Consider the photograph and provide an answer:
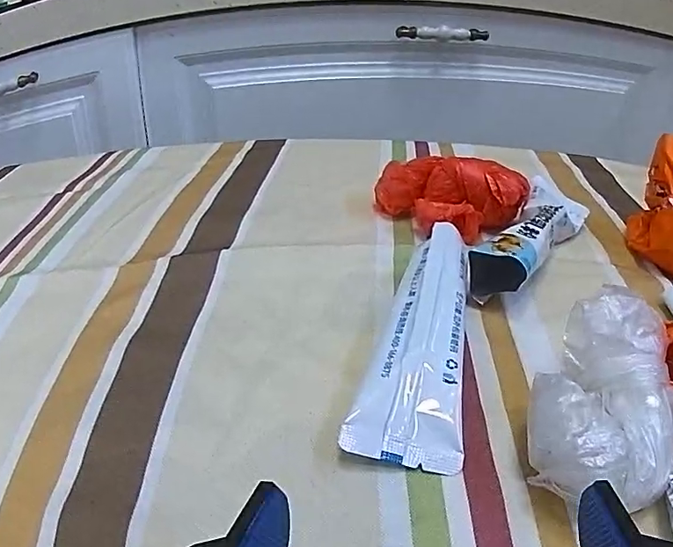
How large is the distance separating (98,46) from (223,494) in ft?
2.080

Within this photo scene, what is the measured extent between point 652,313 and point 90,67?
2.266 feet

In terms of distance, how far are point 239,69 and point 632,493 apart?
0.658 metres

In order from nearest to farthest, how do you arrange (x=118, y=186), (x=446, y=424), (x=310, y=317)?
(x=446, y=424)
(x=310, y=317)
(x=118, y=186)

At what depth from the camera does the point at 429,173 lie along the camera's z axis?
317 mm

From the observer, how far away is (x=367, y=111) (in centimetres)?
69.6

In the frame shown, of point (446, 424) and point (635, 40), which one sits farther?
point (635, 40)

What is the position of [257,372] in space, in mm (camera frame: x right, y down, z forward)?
(-34, 40, 223)

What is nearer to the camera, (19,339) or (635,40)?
(19,339)

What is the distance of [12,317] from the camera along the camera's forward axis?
27.3 centimetres

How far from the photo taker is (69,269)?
1.021 ft

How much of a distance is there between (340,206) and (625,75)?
0.580m

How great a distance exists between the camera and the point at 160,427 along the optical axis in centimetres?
19.8

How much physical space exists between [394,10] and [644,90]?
39.2 centimetres

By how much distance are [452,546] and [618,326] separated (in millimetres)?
93

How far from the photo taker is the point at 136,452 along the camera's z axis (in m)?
0.188

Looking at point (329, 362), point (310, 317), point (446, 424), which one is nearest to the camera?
point (446, 424)

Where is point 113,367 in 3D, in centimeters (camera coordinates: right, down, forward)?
(-10.3, 3.9, 23.1)

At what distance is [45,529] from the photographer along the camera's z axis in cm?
15.8

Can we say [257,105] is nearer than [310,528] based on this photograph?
No

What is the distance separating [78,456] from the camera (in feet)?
0.613

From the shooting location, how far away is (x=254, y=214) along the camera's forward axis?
354 millimetres

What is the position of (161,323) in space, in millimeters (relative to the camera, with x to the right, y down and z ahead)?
(-86, 22, 256)
